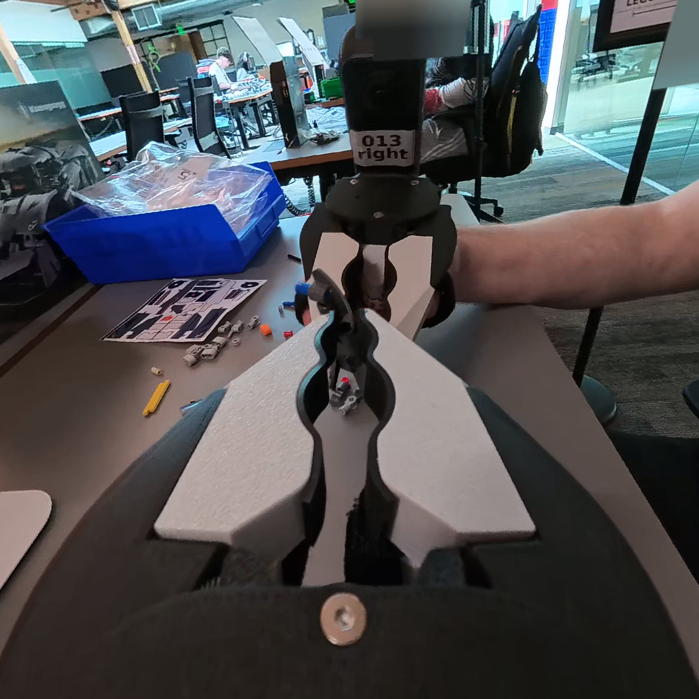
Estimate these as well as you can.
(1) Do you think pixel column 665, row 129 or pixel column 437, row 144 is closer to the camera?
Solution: pixel column 437, row 144
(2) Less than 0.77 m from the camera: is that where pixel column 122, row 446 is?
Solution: yes
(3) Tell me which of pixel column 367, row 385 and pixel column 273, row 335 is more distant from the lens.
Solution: pixel column 273, row 335
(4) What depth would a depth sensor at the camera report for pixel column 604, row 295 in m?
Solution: 0.360 m
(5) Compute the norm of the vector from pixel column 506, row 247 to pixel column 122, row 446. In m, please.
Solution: 0.371 m
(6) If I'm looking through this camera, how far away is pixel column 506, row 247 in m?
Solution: 0.344 m
